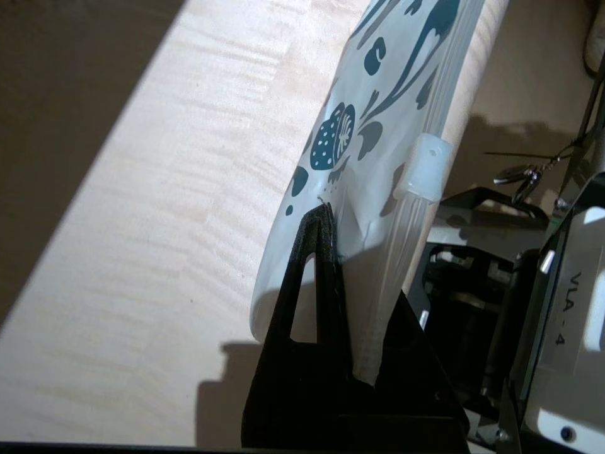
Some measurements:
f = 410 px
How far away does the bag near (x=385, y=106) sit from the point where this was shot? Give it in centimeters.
10.9

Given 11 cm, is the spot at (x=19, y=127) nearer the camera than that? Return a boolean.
False

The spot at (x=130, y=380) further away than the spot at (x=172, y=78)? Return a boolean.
False

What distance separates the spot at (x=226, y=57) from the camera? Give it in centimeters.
26.7

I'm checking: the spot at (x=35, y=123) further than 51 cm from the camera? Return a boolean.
False

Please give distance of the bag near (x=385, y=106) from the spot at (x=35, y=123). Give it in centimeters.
24.0

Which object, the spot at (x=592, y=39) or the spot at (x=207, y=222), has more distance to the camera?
spot at (x=592, y=39)

